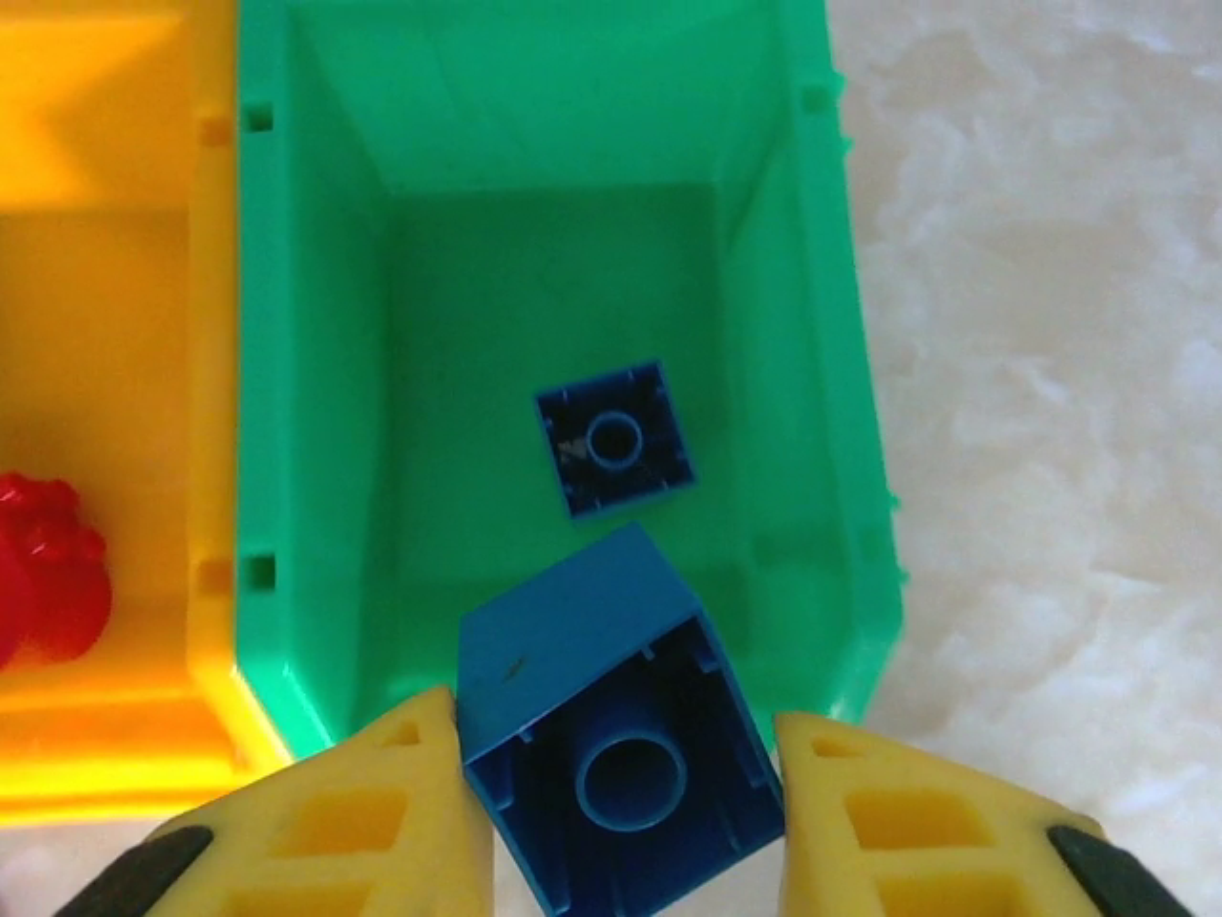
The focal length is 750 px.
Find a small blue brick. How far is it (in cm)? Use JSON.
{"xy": [611, 726], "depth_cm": 8.9}
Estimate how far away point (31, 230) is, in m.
0.222
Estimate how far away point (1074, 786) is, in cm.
21.0
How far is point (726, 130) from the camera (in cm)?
19.9
